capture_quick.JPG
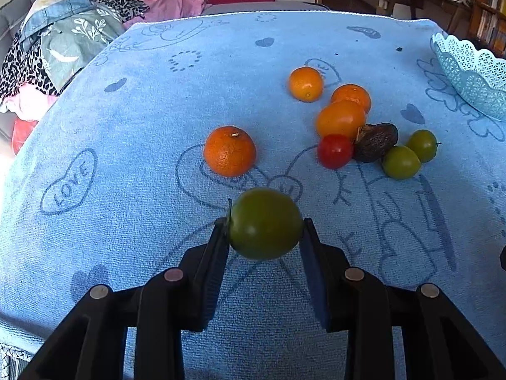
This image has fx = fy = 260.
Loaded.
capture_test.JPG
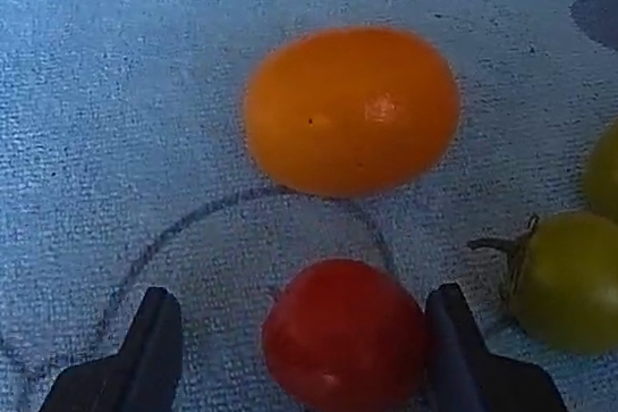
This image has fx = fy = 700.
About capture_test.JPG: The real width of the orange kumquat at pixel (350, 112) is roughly 4.5 cm.
